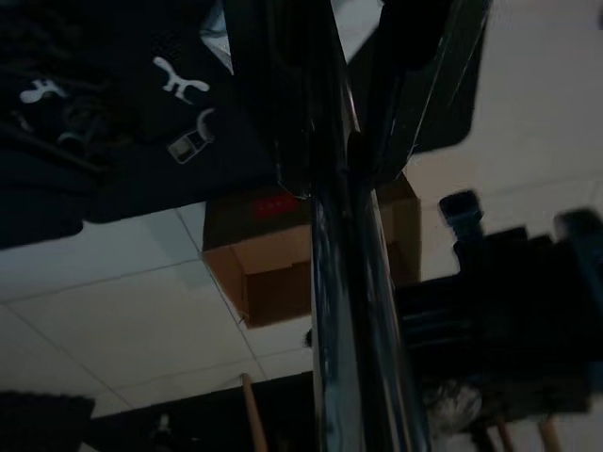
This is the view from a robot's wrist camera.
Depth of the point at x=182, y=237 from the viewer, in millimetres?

932

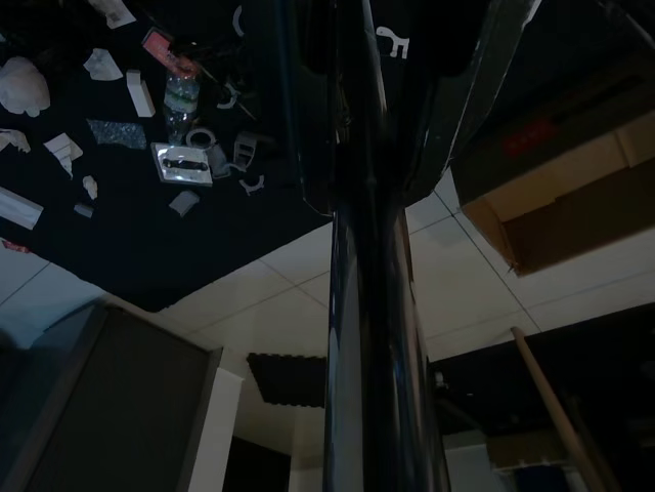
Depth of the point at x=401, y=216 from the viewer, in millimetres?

83

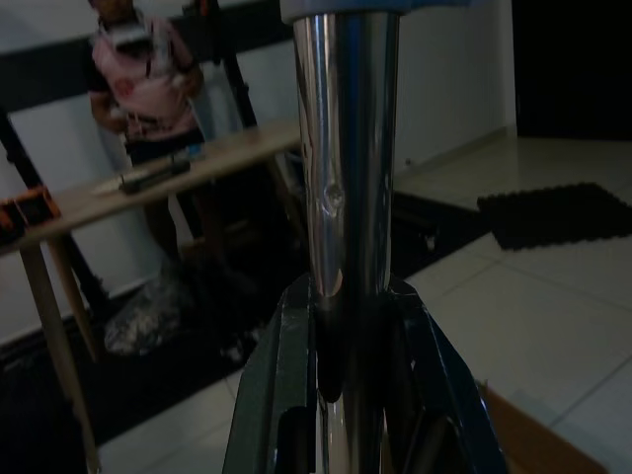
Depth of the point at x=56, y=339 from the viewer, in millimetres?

989

